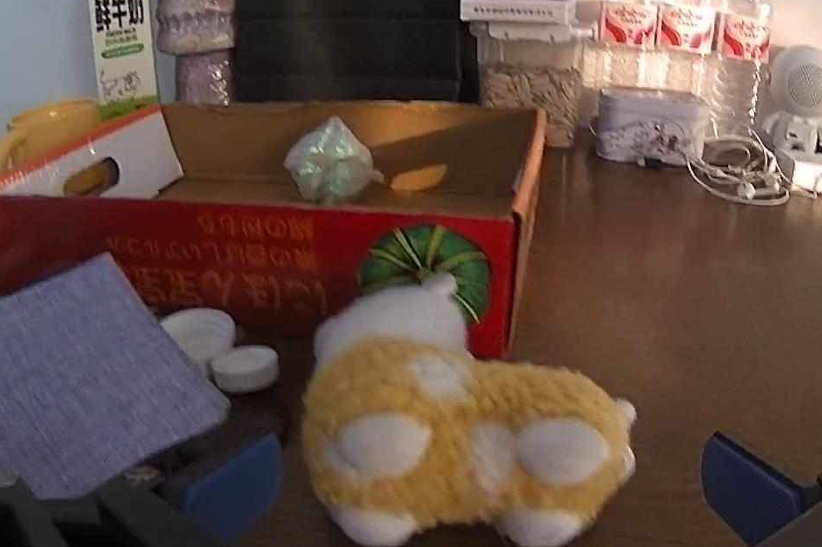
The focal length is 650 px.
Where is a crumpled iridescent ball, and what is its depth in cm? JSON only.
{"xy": [329, 161], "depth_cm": 43.3}
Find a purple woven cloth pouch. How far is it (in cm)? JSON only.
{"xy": [15, 404], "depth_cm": 17.8}
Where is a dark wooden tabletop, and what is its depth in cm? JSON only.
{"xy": [797, 334], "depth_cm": 32.6}
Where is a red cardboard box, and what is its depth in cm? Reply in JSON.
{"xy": [249, 256], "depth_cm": 28.2}
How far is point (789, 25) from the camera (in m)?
0.638
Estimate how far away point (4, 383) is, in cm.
18.1
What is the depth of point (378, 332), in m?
0.225
